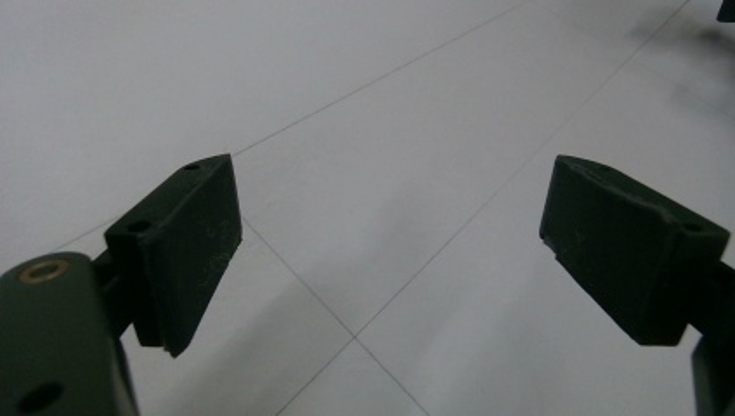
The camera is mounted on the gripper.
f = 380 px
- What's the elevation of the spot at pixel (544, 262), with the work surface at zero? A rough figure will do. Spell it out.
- Zero centimetres.
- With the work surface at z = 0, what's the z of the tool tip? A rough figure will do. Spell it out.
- Five centimetres.
